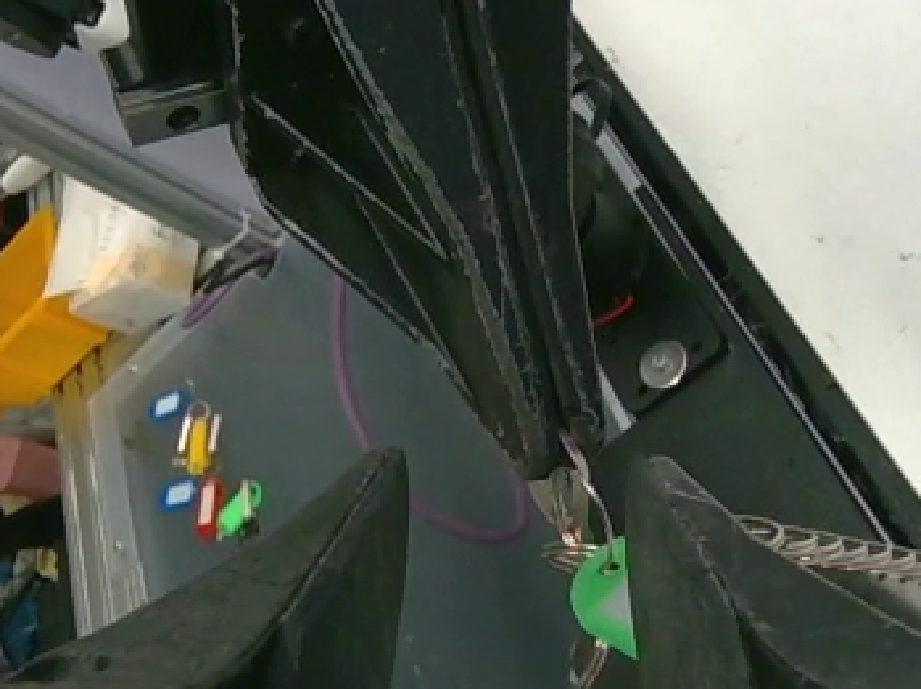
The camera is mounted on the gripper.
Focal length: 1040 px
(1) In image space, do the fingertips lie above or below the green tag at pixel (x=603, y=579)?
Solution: above
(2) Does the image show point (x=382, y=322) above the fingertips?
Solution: yes
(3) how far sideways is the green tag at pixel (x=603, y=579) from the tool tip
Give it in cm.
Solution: 1.4 cm right
